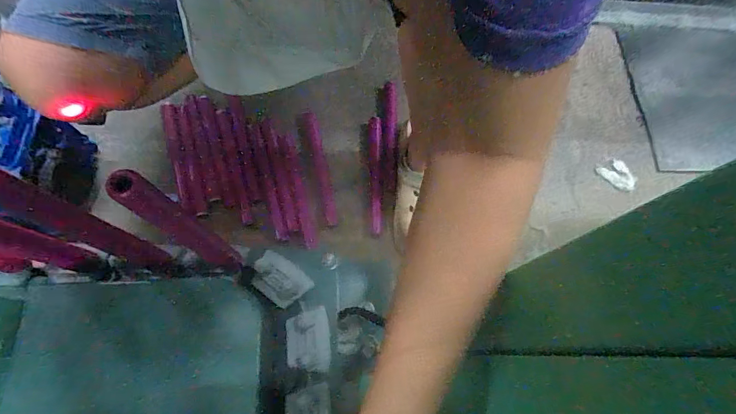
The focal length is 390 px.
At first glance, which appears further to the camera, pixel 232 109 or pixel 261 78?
pixel 232 109

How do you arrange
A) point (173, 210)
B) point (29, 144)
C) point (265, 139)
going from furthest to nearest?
point (265, 139)
point (173, 210)
point (29, 144)

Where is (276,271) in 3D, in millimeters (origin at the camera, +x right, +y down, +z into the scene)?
(-93, 66, 395)

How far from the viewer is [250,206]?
1.985 ft

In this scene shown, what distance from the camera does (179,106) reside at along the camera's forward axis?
0.63 metres

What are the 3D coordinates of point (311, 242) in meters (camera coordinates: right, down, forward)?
(-0.086, 0.053, 0.585)

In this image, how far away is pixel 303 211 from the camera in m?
0.60

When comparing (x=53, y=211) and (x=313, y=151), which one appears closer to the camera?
(x=53, y=211)

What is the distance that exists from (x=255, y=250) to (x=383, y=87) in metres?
0.35

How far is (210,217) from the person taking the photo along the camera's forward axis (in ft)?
1.94

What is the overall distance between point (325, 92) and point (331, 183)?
16.2 cm

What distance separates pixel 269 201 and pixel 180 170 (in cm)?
14.7

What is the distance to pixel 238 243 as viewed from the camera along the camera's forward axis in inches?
22.67

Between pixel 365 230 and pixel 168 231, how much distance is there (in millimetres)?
292

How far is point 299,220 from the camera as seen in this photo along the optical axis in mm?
595

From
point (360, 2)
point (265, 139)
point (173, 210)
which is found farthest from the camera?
point (265, 139)

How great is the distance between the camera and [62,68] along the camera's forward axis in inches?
15.21

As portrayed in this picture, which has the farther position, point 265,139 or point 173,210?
point 265,139

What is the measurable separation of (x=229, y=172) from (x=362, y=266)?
26.1 centimetres

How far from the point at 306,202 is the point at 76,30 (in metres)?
0.34

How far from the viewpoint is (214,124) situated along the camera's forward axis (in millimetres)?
634

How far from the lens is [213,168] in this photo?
0.62m

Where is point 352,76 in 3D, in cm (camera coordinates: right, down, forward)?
(-2.7, -22.5, 66.8)
